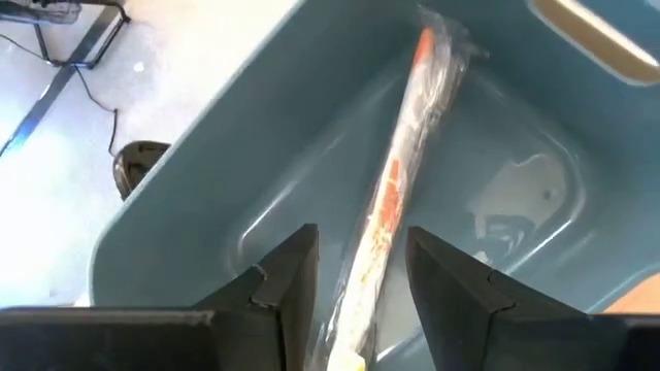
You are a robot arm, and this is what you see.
How much space is there between your fingertips and the orange-accented wrapped toothbrush at (401,186)? Give it in cm.

5.4 cm

